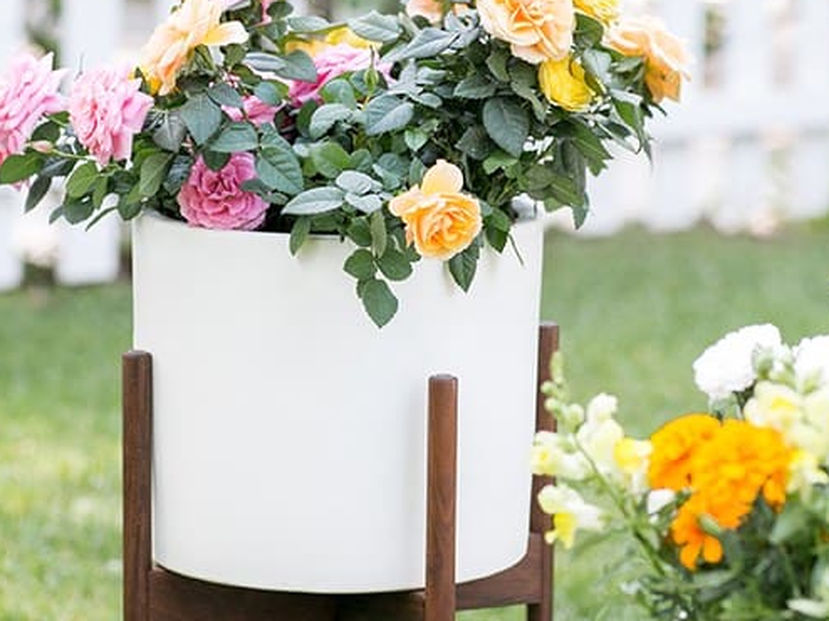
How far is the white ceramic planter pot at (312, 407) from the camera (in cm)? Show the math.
Edge pixels: (134, 348), (539, 348)
Actual size ≈ 24.3 cm
Apparent size = 539 - 134 = 405 px
Focal length ≈ 4330 px
Depth = focal length * actual size / apparent size = 4330 * 24.3 / 405 = 259.8 cm
